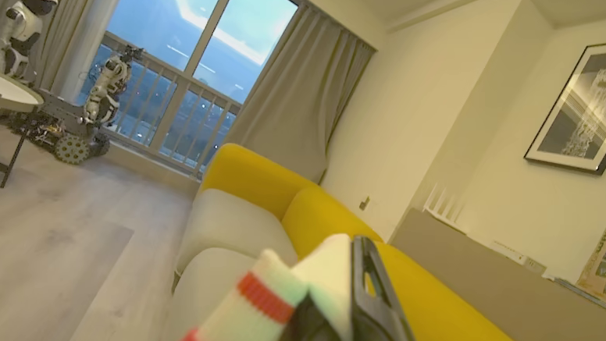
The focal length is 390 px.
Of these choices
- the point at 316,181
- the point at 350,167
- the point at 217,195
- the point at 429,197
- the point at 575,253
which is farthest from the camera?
the point at 316,181

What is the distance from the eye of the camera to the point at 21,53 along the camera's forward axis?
9.778ft

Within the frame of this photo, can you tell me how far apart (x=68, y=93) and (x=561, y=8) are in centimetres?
362.2

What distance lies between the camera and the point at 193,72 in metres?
3.864

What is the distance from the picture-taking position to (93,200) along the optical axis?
253.7cm

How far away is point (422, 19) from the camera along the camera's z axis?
10.557 feet

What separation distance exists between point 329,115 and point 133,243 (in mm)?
2164

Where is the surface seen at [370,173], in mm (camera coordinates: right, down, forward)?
(479, 27, 2723)

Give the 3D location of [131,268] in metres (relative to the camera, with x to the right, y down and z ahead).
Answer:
(-0.821, 0.476, 1.970)

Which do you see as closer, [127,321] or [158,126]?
[127,321]

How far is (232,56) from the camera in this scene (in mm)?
3919

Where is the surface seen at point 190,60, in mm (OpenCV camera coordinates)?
(-1036, -1026, 3849)

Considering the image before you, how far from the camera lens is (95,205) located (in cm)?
248.7

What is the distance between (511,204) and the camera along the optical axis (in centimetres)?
181.3

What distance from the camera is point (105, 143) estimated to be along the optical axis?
341.8 cm

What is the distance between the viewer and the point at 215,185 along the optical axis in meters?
2.940

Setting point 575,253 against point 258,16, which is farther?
point 258,16

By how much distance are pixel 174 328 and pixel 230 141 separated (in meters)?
2.675

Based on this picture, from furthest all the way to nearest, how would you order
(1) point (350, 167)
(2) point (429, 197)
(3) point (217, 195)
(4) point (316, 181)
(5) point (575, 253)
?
(4) point (316, 181), (1) point (350, 167), (3) point (217, 195), (2) point (429, 197), (5) point (575, 253)

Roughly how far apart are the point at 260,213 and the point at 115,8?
226.5 centimetres

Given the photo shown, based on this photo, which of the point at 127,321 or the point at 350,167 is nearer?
the point at 127,321

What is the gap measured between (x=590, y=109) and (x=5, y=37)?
358.1 centimetres

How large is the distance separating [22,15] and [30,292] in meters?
2.199
